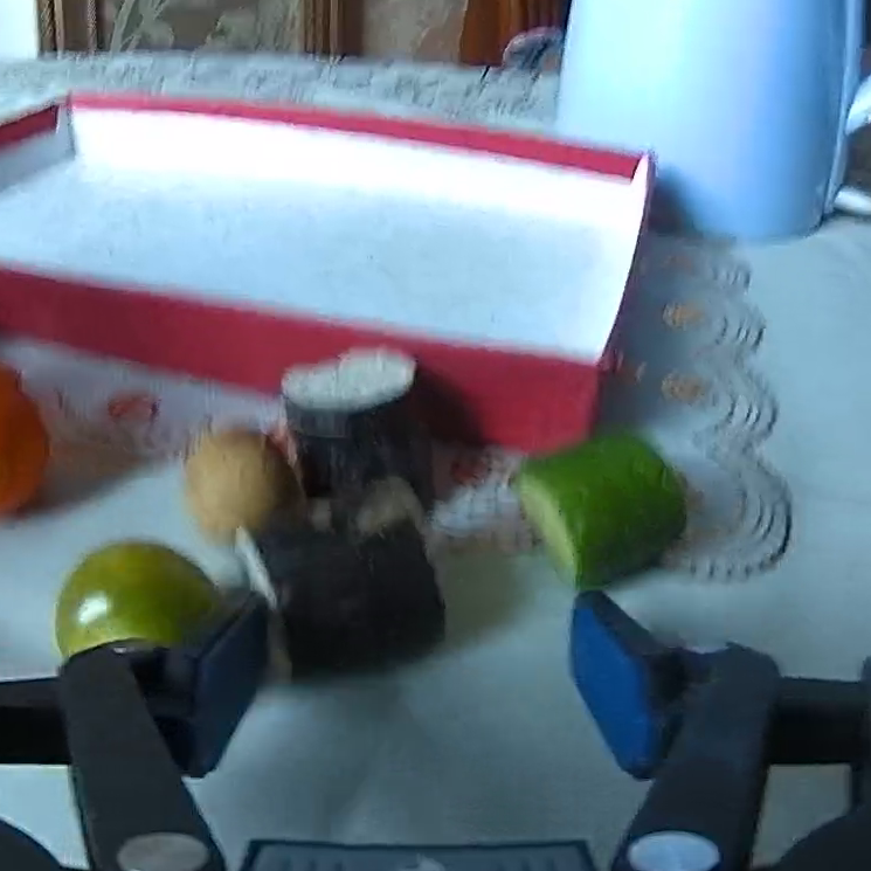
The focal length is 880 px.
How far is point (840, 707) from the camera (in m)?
0.079
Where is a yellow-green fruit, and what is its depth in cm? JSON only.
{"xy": [135, 609], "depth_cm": 15.0}
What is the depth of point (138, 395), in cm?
25.9
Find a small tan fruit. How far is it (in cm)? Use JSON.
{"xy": [240, 481], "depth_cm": 19.5}
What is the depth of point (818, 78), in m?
0.365
